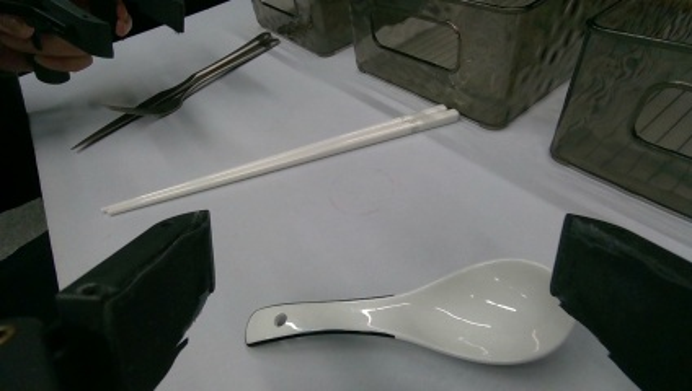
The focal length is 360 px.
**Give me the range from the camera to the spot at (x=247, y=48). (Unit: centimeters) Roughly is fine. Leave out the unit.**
39

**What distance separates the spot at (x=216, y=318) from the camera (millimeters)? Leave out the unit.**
172

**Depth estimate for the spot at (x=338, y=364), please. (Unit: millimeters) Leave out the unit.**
147

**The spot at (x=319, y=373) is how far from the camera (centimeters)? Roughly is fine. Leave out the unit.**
15

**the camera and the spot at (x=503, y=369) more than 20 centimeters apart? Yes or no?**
no

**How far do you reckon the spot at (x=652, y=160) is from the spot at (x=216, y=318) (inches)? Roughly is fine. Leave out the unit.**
9

